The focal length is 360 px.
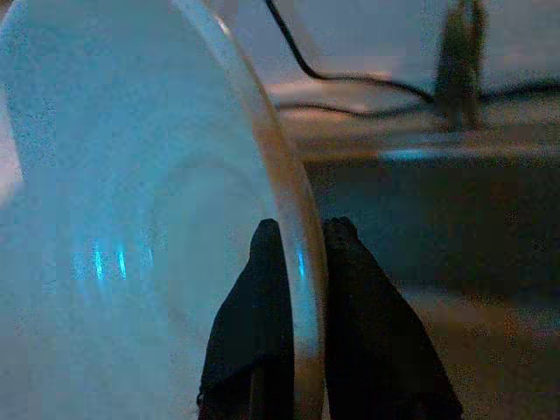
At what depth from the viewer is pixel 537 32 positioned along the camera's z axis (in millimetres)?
287

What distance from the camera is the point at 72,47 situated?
0.112 meters

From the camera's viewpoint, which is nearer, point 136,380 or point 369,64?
point 136,380

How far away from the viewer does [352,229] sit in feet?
0.291

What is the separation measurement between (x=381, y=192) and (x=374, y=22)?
6.18 inches

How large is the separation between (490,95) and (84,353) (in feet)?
1.194

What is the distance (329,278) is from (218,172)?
0.214 feet

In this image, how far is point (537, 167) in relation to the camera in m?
0.255

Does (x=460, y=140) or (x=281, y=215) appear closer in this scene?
(x=281, y=215)

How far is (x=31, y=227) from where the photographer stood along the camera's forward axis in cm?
14.8

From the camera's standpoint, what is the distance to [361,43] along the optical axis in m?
0.331

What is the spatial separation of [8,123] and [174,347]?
0.351 ft

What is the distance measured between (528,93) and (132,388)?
371 mm

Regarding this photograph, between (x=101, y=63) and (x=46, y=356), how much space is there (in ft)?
0.398

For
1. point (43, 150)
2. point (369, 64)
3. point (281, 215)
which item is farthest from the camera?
point (369, 64)

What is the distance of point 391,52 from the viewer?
327 millimetres

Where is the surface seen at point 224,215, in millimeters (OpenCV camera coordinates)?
(-19, 2, 124)

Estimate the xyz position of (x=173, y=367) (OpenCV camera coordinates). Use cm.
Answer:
(-4.1, 6.2, 13.8)

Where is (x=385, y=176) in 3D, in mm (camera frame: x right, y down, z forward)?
(95, -30, 304)

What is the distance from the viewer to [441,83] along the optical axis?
0.274 m

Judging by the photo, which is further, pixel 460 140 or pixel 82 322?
pixel 460 140

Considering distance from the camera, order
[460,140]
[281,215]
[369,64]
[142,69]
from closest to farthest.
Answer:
[281,215] < [142,69] < [460,140] < [369,64]

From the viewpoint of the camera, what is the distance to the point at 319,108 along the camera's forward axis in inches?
14.72
